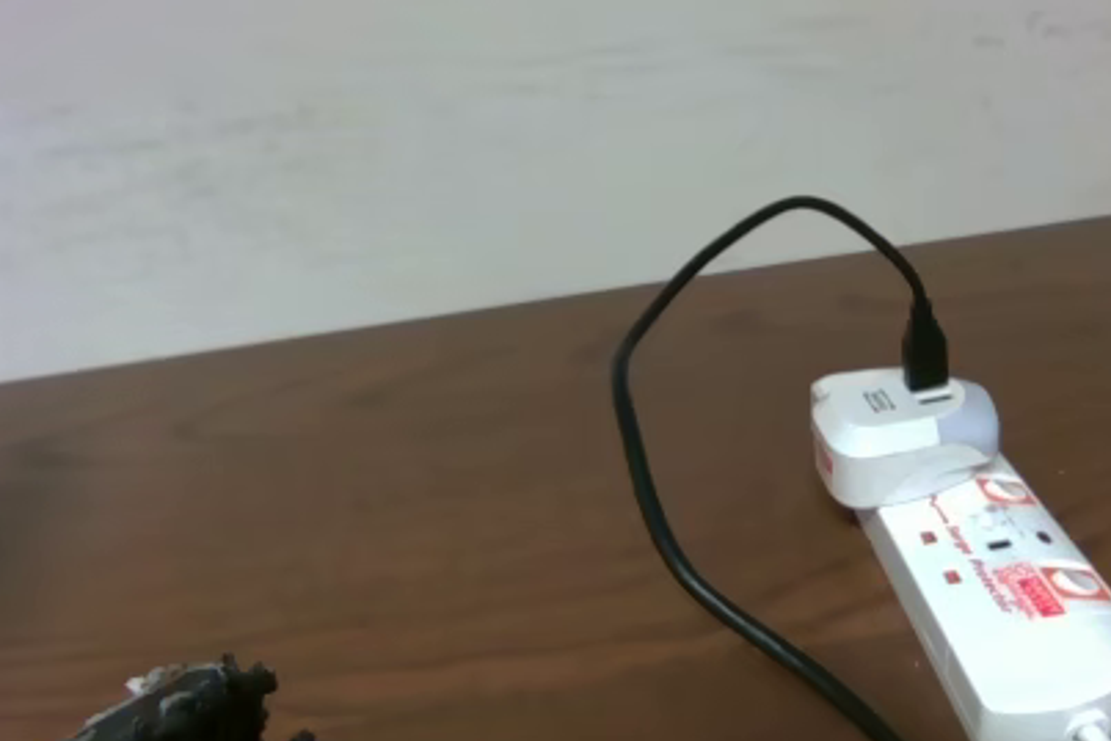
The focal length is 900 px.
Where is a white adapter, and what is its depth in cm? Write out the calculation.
Position in the image: (905, 442)
Edge pixels: (818, 444), (999, 426)
Apparent span = √((999 - 818)² + (444 - 426)²) = 182 px
Real span ≈ 7.0 cm
Depth = focal length · real span / apparent span = 900 · 7.0 / 182 = 34.6 cm
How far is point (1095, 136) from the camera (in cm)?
61.7
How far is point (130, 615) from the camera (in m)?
0.377
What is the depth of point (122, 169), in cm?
53.7
